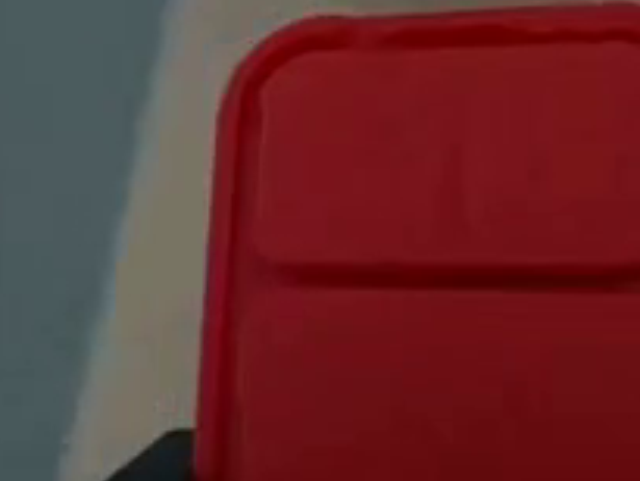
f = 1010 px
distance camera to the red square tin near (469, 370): 8.1 cm
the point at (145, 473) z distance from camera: 9.2 cm
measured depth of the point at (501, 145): 8.4 cm
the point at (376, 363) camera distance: 8.3 cm
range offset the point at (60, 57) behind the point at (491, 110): 120.8 cm
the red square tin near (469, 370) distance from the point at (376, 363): 0.8 cm
